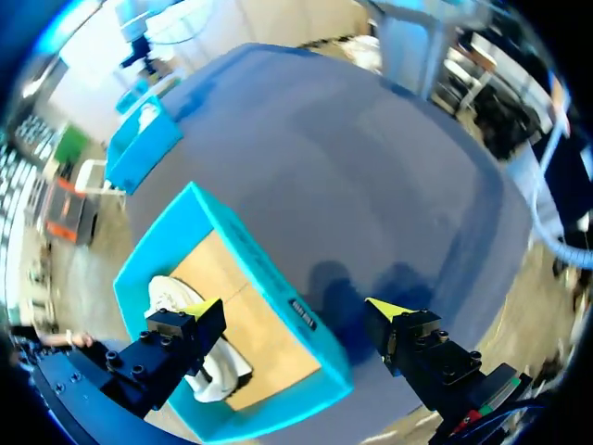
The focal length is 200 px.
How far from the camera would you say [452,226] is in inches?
12.05

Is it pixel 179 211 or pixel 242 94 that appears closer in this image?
pixel 179 211

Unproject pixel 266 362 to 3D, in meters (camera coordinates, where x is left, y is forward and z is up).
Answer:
(0.054, 0.303, -0.256)

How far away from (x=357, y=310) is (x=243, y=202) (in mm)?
315

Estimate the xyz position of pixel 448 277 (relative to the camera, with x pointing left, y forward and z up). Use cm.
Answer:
(-29.6, 28.1, -9.7)

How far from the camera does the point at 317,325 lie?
26.7cm

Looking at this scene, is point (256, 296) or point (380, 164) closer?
point (256, 296)

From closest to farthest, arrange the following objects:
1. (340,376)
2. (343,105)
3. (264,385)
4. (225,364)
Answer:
1. (340,376)
2. (225,364)
3. (264,385)
4. (343,105)

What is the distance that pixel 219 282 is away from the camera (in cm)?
36.7

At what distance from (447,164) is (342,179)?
0.274 meters

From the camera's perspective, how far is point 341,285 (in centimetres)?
32.5

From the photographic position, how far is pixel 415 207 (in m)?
0.336

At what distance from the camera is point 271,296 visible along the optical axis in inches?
8.29

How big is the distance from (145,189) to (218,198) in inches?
14.11

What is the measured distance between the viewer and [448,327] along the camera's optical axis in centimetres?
25.1

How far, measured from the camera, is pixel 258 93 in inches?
21.29

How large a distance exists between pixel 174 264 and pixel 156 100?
0.649 meters

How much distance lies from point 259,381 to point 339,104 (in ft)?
2.250

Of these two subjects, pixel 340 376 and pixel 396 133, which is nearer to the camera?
pixel 340 376

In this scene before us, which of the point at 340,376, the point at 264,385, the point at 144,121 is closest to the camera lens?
the point at 340,376

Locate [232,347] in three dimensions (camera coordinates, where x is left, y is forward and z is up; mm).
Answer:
(122, 315, -233)

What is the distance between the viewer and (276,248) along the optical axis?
0.369 m

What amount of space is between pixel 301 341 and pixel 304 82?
684 mm
